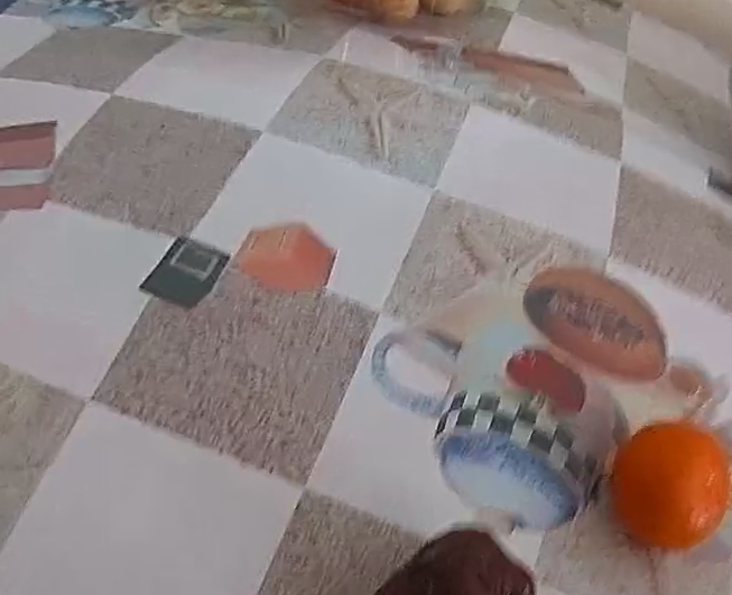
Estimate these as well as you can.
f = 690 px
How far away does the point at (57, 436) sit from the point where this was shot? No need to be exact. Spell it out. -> seven inches
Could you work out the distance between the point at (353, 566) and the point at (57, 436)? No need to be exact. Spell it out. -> four inches
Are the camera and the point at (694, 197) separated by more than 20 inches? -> no
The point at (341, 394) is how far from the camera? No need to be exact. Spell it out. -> eight inches
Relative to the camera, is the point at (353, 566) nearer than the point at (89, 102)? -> yes
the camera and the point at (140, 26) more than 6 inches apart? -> yes
